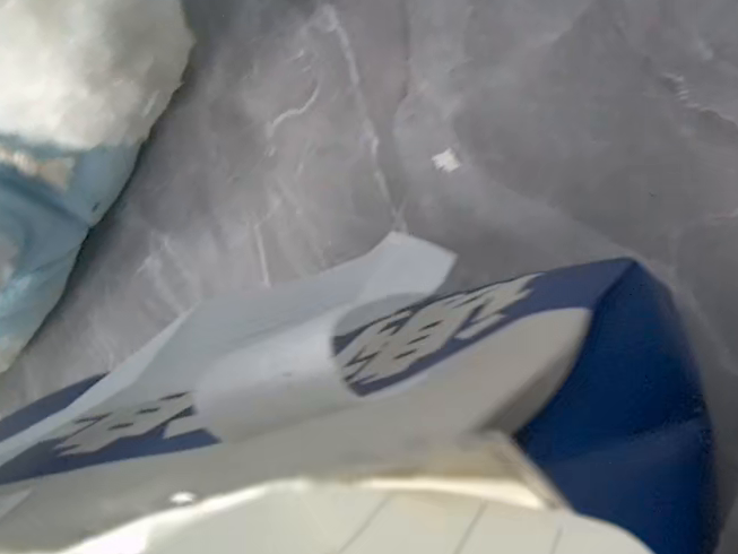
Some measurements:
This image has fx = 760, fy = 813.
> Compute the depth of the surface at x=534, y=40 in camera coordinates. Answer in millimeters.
401 millimeters
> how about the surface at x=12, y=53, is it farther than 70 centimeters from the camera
No
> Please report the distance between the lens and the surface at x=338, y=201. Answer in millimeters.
431 millimeters
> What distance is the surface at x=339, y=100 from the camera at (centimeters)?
44 centimeters
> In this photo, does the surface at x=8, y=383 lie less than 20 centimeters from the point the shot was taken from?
No
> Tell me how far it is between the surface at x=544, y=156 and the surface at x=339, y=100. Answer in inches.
5 inches
